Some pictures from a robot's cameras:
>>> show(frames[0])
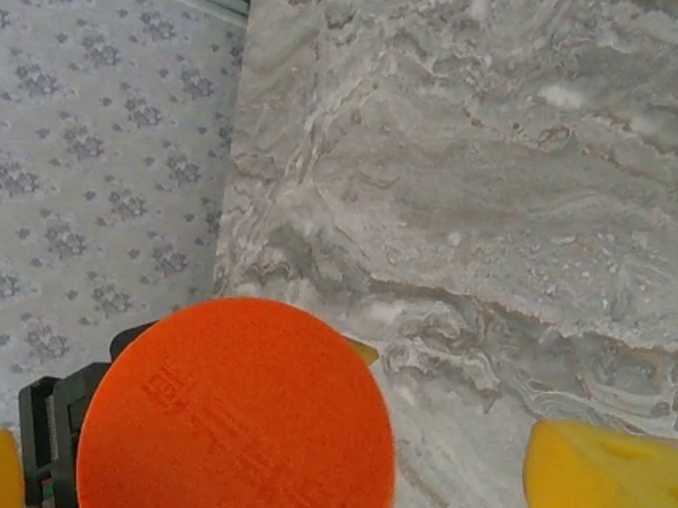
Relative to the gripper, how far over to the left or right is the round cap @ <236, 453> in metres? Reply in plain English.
Approximately 0.005 m to the left.
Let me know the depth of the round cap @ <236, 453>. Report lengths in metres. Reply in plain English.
It's 0.088 m away.
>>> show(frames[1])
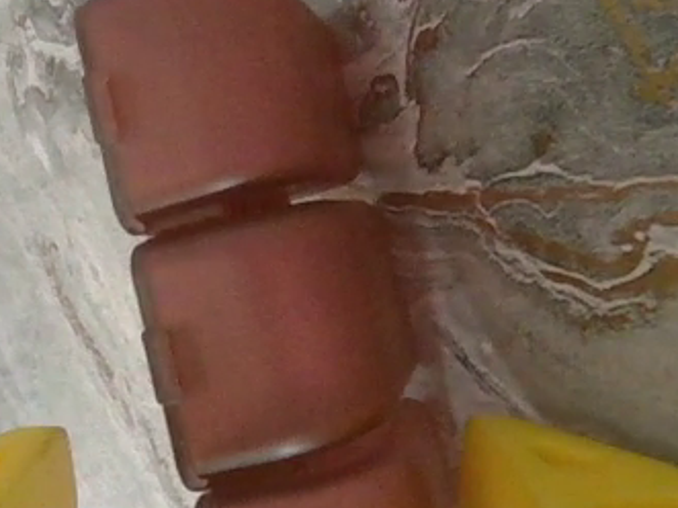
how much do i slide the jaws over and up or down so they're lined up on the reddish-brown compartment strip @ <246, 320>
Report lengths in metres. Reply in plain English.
It needs 0.002 m to the left and 0.017 m up.
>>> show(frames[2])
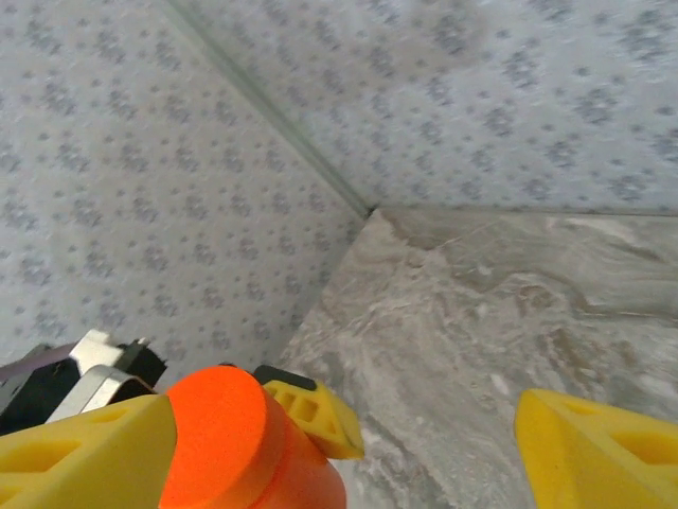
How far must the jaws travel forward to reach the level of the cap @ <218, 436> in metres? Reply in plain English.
Around 0.029 m forward.
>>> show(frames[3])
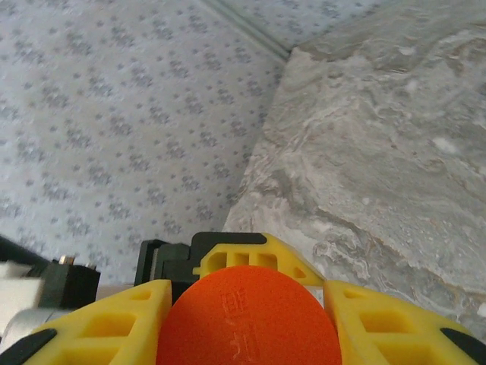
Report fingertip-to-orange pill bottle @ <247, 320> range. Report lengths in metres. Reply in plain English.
About 0.016 m straight-line.
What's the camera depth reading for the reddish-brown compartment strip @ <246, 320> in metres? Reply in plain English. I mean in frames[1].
Somewhere near 0.091 m.
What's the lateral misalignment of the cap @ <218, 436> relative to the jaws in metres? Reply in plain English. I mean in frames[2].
0.041 m to the left or so.
